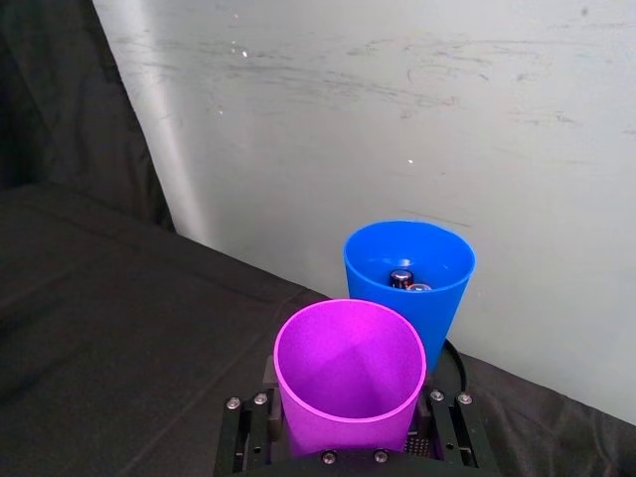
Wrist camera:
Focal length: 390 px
Query: At what distance from the camera does the blue cup at (410, 273) appear?
a. 8.7 in
b. 1.9 in
c. 5.2 in
d. 3.1 in
Result: a
Query: Could you check which is nearer to the camera, the spot at (192, 278) or the purple cup at (350, 375)?
a. the purple cup at (350, 375)
b. the spot at (192, 278)
Result: a
Query: i need the depth for the spot at (585, 69)
a. 70.4 in
b. 34.9 in
c. 17.3 in
d. 8.6 in
Result: c
Query: What's the distance to the spot at (153, 370) from the camera position?
a. 25.2 in
b. 14.0 in
Result: b
Query: Pick the nearer of the spot at (163, 445) and the spot at (397, 79).
a. the spot at (397, 79)
b. the spot at (163, 445)
Result: b
